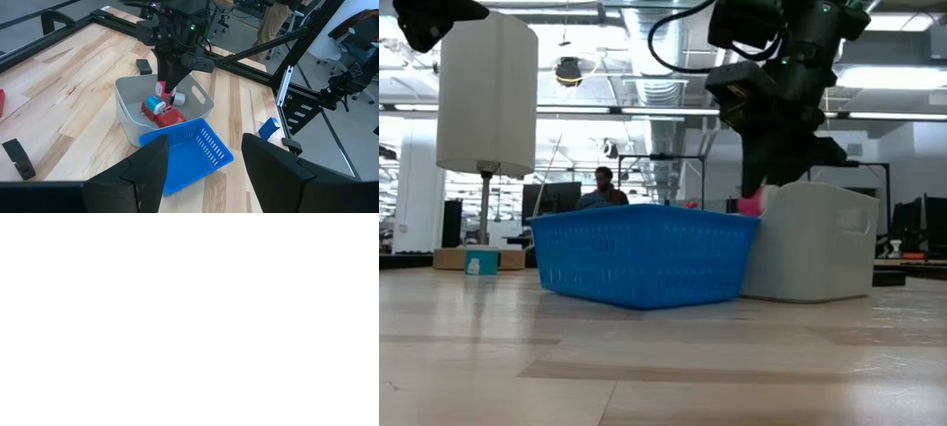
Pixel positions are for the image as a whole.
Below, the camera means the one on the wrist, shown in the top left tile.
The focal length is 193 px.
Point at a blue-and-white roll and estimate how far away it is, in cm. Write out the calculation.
Pixel: (155, 105)
Opposite edges: (147, 97), (163, 111)
Span in the image = sqrt((163 - 147)^2 + (111 - 97)^2) = 21 px
Real span ≈ 4.7 cm
Depth = focal length * real span / span in the image = 193 * 4.7 / 21 = 43.2 cm
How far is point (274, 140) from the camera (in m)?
0.539
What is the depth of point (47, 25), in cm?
60.2
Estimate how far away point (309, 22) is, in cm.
60.4
